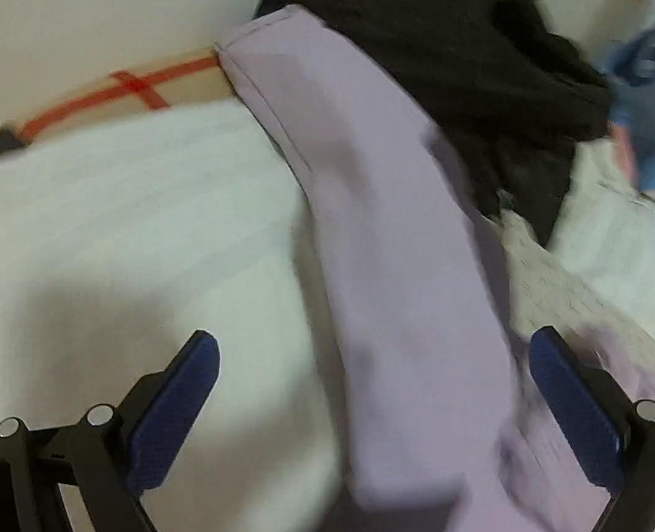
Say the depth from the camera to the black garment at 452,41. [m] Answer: about 0.387 meters
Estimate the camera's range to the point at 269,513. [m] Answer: about 0.186 meters
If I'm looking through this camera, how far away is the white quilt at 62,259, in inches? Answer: about 6.5 inches
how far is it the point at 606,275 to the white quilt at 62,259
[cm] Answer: about 65.0 centimeters
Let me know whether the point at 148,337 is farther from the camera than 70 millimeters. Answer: yes
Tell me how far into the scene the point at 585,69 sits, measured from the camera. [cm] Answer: about 39.6 centimeters
